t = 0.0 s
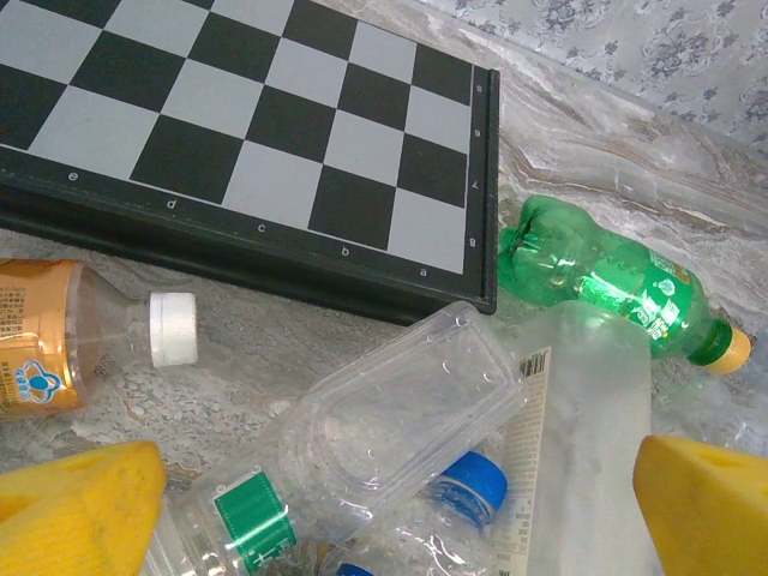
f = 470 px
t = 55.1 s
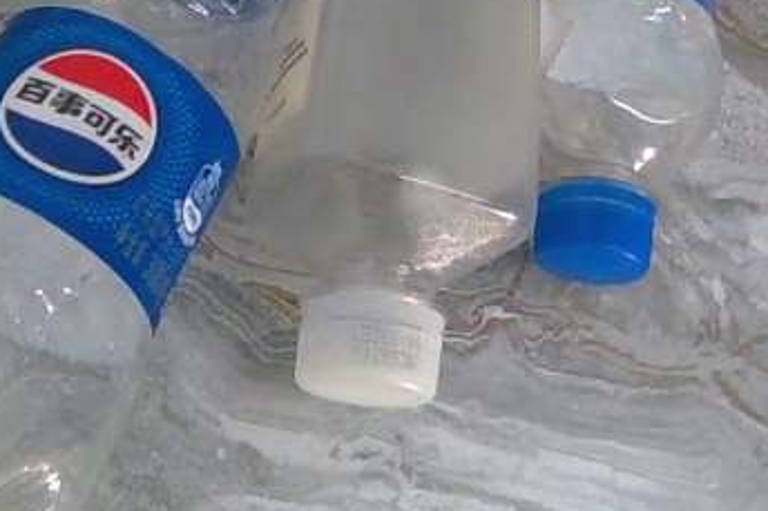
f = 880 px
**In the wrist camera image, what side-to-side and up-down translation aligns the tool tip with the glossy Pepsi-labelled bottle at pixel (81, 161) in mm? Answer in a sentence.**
Go 48 millimeters left and 4 millimeters up.

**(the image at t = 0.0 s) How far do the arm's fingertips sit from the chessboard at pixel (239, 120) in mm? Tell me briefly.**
approx 199 millimeters

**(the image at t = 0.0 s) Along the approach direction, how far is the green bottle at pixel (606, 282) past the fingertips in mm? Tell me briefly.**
Something like 162 millimeters.

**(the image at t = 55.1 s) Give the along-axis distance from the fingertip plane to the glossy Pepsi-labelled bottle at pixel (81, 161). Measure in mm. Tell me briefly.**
Estimated 59 millimeters.

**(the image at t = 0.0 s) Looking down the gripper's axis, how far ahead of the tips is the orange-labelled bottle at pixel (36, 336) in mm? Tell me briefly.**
62 millimeters from the fingertips.

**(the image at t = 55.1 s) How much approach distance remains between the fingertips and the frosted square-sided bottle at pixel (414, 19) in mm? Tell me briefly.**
Approx. 118 millimeters.

